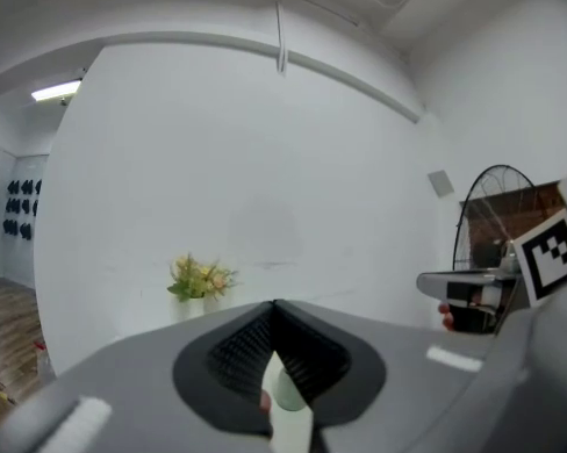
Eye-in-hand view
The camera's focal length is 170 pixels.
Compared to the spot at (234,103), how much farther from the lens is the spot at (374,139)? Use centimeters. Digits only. 29.8
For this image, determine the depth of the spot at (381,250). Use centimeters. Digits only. 85.1
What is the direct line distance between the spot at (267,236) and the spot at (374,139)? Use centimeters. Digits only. 86.4
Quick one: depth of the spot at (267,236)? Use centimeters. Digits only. 63.6
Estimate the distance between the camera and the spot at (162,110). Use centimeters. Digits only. 51.5
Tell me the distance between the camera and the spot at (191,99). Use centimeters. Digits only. 56.1
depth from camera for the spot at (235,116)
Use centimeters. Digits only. 62.6
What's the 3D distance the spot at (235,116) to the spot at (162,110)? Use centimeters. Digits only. 30.2
